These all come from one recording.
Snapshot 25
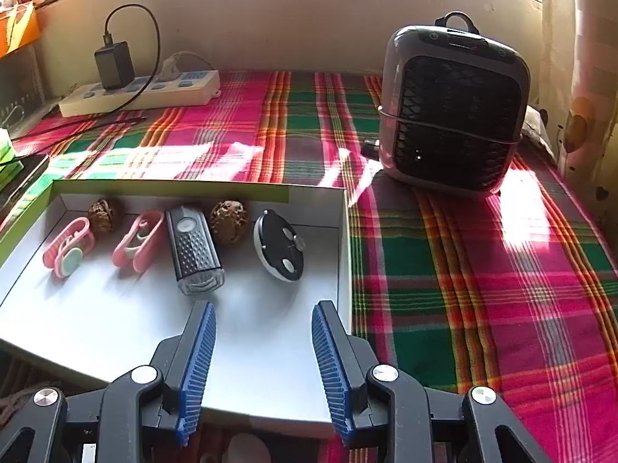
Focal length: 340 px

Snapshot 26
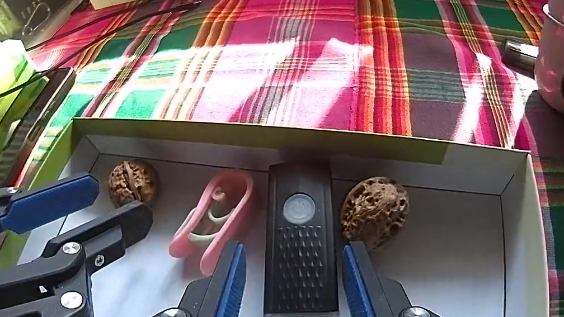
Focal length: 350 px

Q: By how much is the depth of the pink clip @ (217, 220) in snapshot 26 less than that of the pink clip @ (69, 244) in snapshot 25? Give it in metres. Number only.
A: 0.068
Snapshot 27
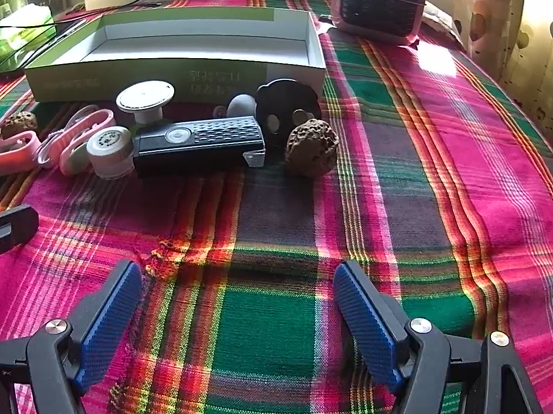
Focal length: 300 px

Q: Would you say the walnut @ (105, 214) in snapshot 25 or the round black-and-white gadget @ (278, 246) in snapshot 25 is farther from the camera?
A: walnut
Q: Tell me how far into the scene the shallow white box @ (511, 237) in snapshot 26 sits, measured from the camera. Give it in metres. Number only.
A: 0.125
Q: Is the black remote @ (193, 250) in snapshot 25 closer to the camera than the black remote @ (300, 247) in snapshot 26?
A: no
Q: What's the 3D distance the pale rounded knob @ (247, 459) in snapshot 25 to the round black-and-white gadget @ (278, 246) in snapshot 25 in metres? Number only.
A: 0.117
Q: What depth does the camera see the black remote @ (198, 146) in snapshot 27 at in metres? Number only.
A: 0.146
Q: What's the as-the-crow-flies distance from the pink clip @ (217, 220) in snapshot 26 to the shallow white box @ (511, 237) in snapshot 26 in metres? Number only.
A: 0.130
